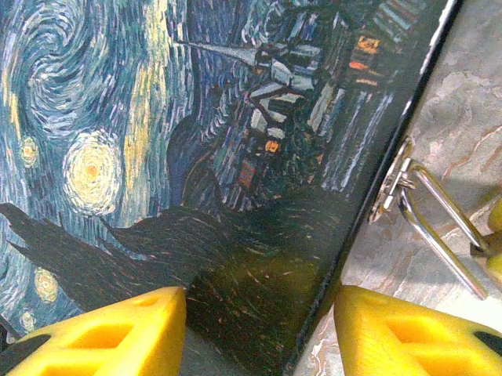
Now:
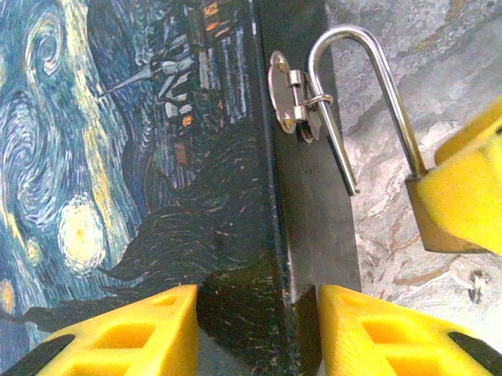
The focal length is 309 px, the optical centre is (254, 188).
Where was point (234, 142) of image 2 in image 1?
moved
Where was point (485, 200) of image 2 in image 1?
out of view
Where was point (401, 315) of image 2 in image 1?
on the gripper
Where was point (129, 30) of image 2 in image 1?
out of view
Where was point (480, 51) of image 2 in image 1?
out of view
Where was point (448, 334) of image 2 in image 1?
on the gripper
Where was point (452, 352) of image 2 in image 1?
on the gripper
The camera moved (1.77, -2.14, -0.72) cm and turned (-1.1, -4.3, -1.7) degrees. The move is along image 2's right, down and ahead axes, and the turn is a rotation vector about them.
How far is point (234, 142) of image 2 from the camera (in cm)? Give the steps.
In image 1: it moved, so can't triangulate
Estimated depth ~ 8.2 cm
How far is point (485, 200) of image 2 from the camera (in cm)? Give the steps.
In image 1: out of view, so can't triangulate
Estimated depth ~ 6.4 cm
